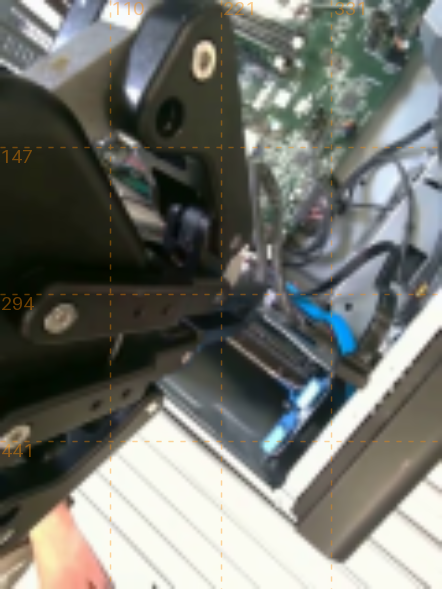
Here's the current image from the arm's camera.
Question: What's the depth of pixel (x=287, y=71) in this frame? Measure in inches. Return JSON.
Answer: {"value_in": 12.6}

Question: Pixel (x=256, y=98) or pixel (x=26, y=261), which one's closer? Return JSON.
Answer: {"value": "pixel (x=26, y=261)"}

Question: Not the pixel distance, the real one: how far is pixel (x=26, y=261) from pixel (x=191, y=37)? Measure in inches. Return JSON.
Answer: {"value_in": 1.9}

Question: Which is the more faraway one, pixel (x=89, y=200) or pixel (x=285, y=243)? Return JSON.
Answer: {"value": "pixel (x=285, y=243)"}

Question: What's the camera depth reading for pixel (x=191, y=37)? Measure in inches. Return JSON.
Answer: {"value_in": 2.5}

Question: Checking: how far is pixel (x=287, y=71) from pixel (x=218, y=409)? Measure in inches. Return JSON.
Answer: {"value_in": 11.5}

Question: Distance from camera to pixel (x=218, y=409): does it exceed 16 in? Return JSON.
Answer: {"value": false}

